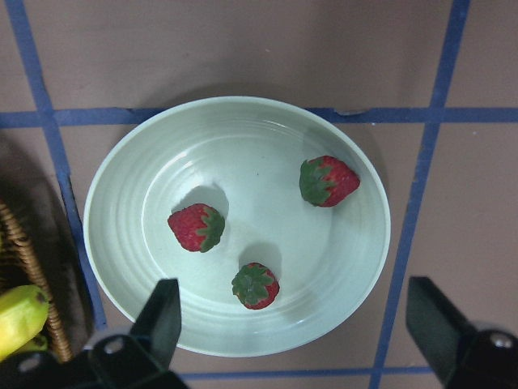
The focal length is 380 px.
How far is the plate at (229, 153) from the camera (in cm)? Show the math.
Actual size ~ 18.9 cm
Edge pixels: (84, 226), (389, 226)
Apparent size = 389 - 84 = 305 px
Depth = focal length * actual size / apparent size = 380 * 18.9 / 305 = 23.5 cm
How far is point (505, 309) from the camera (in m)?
0.316
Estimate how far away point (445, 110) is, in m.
0.235
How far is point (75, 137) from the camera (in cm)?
23.2
